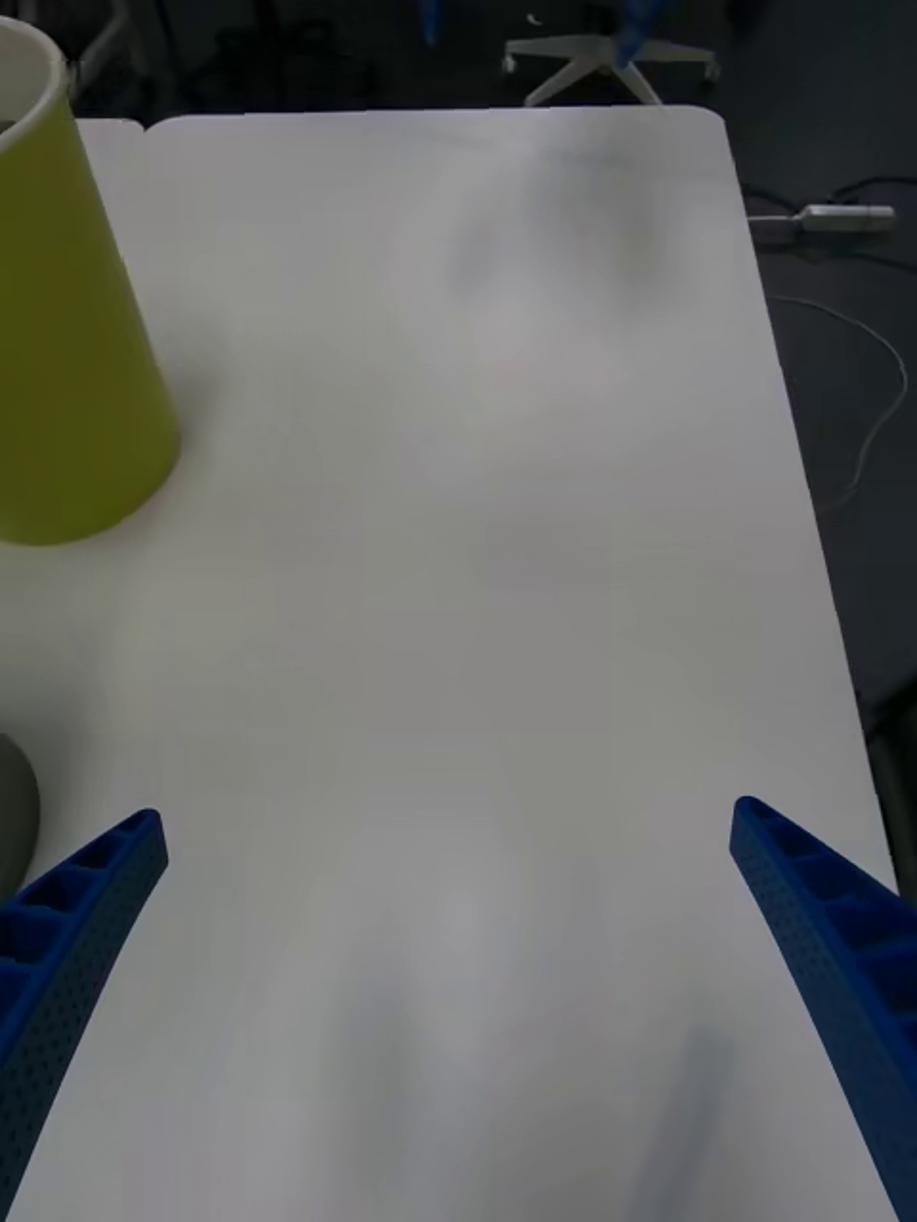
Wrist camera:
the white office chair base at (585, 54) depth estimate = 2205 millimetres
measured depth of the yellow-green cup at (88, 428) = 436 millimetres
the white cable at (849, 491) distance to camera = 1545 millimetres
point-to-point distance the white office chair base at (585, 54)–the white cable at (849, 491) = 1613 millimetres
